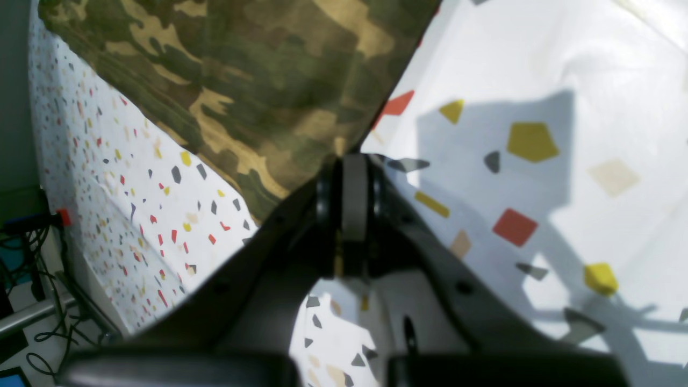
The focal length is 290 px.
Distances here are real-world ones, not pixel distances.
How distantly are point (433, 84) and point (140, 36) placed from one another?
0.217 metres

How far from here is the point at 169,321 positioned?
0.054 metres

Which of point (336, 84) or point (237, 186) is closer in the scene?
point (336, 84)

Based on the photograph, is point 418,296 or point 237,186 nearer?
point 418,296

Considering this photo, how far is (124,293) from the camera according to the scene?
1.302 ft

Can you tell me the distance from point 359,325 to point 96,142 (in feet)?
1.149

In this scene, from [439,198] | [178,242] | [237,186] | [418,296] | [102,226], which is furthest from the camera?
[102,226]

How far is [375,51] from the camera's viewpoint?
10.3cm

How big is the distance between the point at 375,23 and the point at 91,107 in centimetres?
34.1

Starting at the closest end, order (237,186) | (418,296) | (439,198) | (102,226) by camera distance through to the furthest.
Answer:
(418,296) → (439,198) → (237,186) → (102,226)

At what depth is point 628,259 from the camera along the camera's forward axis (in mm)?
81

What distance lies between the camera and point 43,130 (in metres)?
0.461

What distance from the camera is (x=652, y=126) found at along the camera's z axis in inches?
2.82

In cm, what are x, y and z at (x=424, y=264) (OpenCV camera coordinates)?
(1.8, 1.6, 7.1)

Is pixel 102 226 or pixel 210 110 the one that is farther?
pixel 102 226

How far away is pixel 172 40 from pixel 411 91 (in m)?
0.164

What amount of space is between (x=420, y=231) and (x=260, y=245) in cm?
4.4

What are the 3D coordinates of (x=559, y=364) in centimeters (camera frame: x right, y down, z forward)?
(2.8, 2.3, 3.9)

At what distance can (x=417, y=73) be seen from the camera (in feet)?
0.332

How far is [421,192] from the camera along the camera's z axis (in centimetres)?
11.1

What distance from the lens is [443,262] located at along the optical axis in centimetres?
7.1

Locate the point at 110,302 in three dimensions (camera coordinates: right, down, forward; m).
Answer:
(-0.383, 0.170, 0.463)

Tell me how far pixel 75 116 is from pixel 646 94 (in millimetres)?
480
